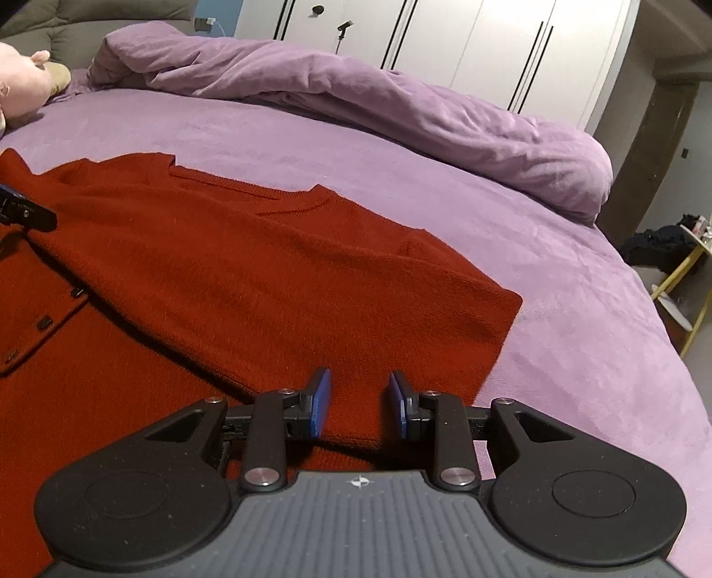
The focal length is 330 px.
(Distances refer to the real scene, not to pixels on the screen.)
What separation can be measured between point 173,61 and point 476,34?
1.602 m

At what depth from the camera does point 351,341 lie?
165mm

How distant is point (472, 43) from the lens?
137.5 centimetres

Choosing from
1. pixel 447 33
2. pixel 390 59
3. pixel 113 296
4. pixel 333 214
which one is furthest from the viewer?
pixel 390 59

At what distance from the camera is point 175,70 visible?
642 millimetres

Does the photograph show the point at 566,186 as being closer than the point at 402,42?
Yes

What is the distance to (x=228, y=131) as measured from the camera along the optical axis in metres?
0.436

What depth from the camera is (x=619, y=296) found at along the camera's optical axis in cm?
34.6

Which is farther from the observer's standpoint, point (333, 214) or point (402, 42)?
point (402, 42)

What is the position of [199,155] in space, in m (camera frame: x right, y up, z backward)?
(-0.191, 0.173, -0.333)

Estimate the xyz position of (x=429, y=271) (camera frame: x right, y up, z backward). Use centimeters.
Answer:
(4.4, 1.9, -21.2)

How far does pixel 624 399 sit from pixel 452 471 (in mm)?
235

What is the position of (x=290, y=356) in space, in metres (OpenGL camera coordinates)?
(-0.032, -0.025, -0.146)

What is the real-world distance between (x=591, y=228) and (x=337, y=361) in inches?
29.16

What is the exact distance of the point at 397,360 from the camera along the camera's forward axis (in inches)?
6.17

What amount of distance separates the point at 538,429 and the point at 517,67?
2.046 metres

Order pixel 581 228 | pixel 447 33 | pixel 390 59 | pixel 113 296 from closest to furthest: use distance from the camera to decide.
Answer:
pixel 113 296
pixel 581 228
pixel 447 33
pixel 390 59

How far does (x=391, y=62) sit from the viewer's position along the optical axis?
1588mm

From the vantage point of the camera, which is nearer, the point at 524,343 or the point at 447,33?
the point at 524,343

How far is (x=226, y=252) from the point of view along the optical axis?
0.604ft

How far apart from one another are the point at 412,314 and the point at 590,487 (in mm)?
150

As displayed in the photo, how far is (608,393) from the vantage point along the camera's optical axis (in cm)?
19.3

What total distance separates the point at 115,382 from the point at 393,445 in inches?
4.76
